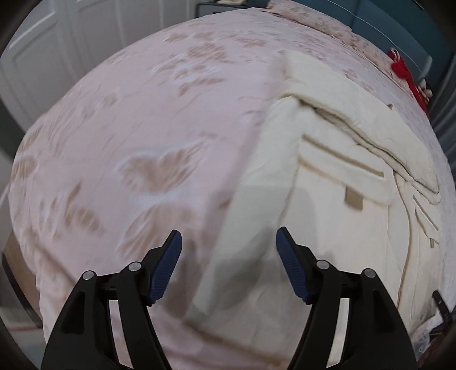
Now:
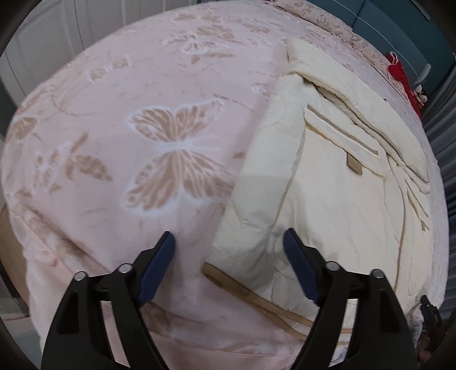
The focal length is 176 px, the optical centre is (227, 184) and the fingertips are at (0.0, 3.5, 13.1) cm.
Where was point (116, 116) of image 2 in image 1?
[106, 164]
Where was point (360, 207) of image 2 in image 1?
[356, 250]
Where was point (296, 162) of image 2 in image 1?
[285, 211]
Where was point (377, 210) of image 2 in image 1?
[377, 246]
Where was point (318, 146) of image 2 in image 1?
[311, 187]
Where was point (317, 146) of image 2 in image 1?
[311, 188]
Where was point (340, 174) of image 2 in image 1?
[337, 215]
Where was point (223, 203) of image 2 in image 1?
[207, 257]
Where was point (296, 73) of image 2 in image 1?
[291, 95]
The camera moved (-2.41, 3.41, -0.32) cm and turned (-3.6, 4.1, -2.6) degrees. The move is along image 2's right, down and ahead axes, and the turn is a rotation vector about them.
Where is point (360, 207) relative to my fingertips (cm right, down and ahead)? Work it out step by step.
Same point in image 1: (356, 250)
Lens distortion: too large to triangulate
Depth by eye ≈ 13.9 cm
Right of the camera ≈ 13.4 cm
Down from the camera ≈ 2.3 cm
Offset = (right, down, depth) − fingertips = (13.4, 2.3, 13.9) − (0.0, 3.5, 13.1) = (13.4, -1.2, 0.8) cm
Between the fingers? no
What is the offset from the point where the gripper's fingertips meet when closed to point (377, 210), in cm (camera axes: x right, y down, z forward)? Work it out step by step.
Same point in image 1: (377, 246)
Lens distortion: too large to triangulate
Depth by eye ≈ 14.7 cm
Right of the camera ≈ 17.4 cm
Down from the camera ≈ 2.9 cm
Offset = (right, down, depth) − fingertips = (17.4, 2.9, 14.7) − (0.0, 3.5, 13.1) = (17.4, -0.6, 1.6) cm
Between the fingers? no
